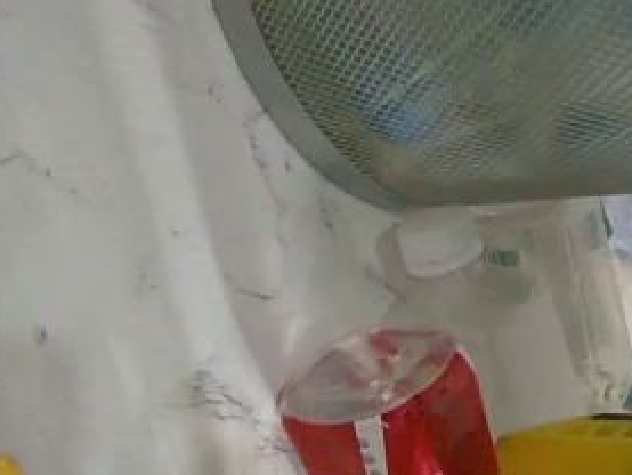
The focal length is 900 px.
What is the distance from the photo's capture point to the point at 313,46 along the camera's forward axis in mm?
290

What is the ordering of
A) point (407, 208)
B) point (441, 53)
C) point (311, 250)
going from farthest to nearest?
point (407, 208) → point (311, 250) → point (441, 53)

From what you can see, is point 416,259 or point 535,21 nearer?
point 535,21

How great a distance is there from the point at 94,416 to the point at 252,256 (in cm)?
8.0

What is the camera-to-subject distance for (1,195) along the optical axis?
0.239 meters

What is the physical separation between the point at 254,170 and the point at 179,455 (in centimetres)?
9.9

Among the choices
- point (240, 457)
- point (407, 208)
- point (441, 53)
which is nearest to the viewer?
point (441, 53)

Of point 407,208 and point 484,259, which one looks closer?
point 484,259

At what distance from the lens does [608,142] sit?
27.5 cm

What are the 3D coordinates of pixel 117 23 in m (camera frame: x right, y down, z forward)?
(-0.060, -0.065, 0.273)

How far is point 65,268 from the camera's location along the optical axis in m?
0.251

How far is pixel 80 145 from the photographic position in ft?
0.849

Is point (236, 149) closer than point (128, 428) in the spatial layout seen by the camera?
No

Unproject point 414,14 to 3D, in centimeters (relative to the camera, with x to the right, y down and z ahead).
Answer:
(2.9, -6.6, 26.4)

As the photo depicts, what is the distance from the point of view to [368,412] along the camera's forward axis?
0.902ft

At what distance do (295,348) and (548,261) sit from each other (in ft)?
0.421

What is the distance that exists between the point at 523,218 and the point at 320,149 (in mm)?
103

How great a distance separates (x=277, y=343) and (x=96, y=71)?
110 mm

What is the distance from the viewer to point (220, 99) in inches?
11.92

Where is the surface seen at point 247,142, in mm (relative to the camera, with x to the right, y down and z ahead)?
(-23, -33, 311)

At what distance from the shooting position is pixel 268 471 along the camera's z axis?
302 mm

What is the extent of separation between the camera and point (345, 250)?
34.6 centimetres

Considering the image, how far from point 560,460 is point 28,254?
18.9cm
